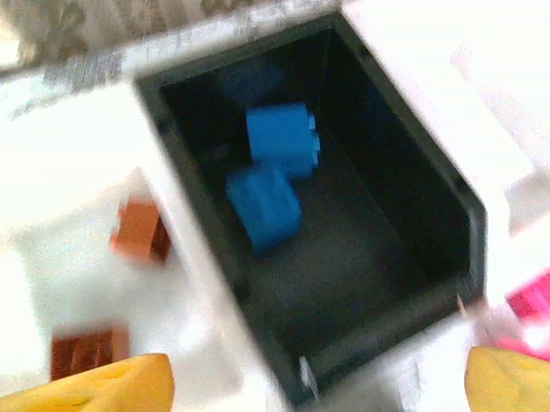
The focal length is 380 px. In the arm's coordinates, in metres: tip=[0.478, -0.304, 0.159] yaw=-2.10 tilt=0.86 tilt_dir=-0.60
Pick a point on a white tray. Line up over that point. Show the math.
White tray: pixel (64, 259)
Where the gripper would land: (302, 379)
Gap right in the image ~ -0.143 m
Gap up in the image ~ 0.070 m
Image right, in the arm's axes = (cos(yaw), sin(yaw)) = (cos(-2.10), sin(-2.10)) = (-0.505, -0.863)
Image up, in the arm's axes = (-sin(yaw), cos(yaw)) = (0.863, -0.505)
Move = gap right * image right + gap up * image up = -0.143 * (-0.505, -0.863) + 0.070 * (0.863, -0.505) = (0.133, 0.088) m
New position = tip + move = (0.478, -0.304) + (0.133, 0.088) = (0.611, -0.216) m
Distance to move = sqrt(0.133**2 + 0.088**2) = 0.159 m
Lined up to begin with (within 0.02 m)? 0.159 >= 0.02, so no
